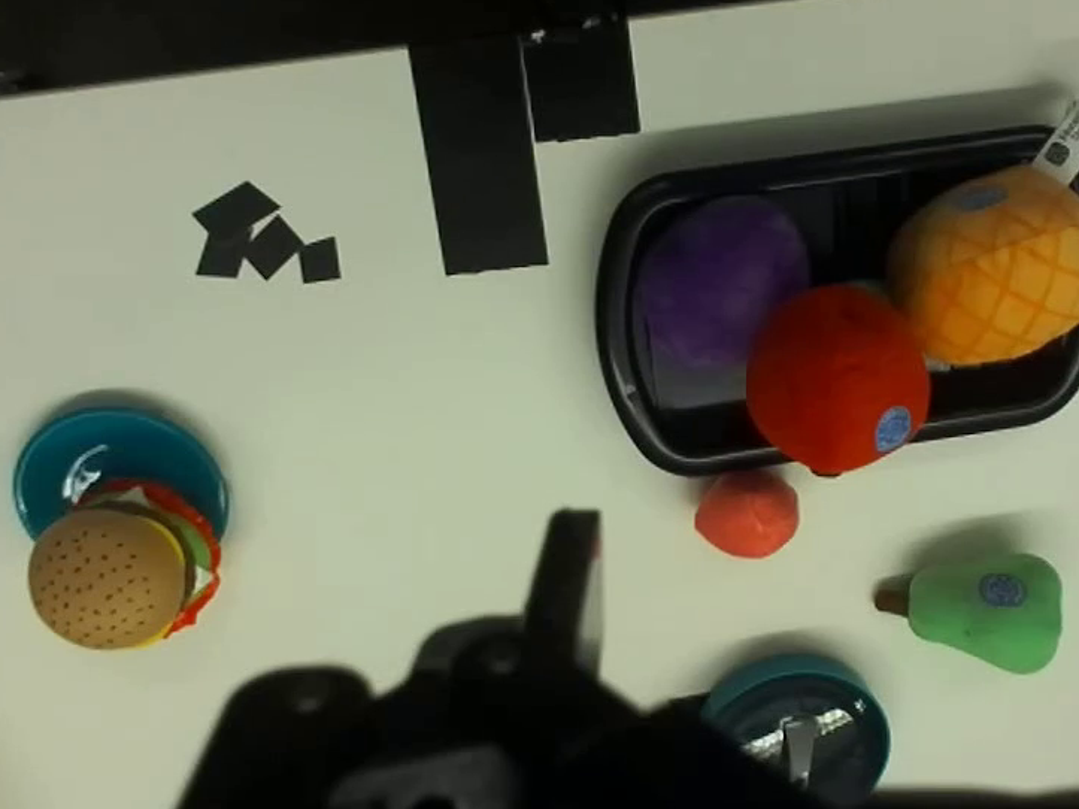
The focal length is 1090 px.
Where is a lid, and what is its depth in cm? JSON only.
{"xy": [842, 742], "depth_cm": 63.4}
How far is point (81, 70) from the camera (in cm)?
123.3
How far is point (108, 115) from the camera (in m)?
0.479
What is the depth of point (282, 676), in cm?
10.8
